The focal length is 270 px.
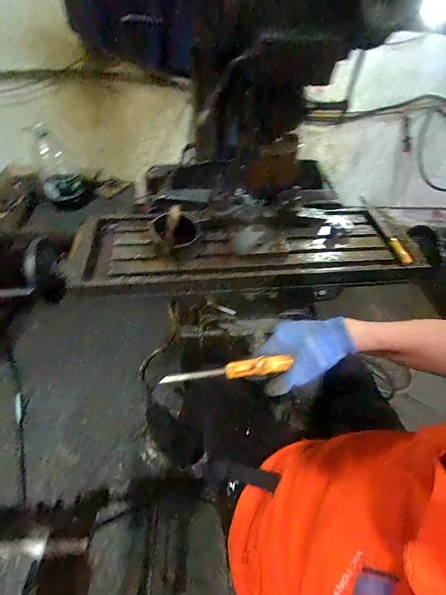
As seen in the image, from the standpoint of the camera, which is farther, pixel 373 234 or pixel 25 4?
pixel 25 4

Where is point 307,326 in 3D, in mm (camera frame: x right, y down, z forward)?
(110, 38, 351)

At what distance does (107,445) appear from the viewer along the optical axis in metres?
1.200

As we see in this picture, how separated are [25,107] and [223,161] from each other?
1280 millimetres

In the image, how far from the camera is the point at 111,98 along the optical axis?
4.556ft

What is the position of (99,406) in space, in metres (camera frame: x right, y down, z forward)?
(-0.591, 0.521, 1.287)

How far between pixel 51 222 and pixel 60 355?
711 mm

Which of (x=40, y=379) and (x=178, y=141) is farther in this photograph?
(x=178, y=141)

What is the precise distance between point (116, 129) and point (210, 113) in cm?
111.2

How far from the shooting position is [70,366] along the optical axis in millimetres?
1334

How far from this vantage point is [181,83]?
1.226 m

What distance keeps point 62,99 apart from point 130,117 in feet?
1.082

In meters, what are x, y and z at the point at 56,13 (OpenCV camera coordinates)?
(-0.681, -1.163, 1.101)

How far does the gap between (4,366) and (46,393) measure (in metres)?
0.241

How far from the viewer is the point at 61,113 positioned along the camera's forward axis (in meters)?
1.419

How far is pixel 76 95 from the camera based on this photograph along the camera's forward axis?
1362mm

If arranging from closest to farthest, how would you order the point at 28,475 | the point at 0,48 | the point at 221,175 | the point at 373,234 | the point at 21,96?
the point at 373,234 → the point at 221,175 → the point at 28,475 → the point at 0,48 → the point at 21,96

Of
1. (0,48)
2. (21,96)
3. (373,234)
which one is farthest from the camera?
(21,96)

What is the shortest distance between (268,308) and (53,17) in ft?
4.971

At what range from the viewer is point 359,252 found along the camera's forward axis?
649mm

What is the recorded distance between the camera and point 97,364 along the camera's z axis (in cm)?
136.6

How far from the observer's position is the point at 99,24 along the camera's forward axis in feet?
3.681

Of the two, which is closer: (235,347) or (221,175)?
(235,347)
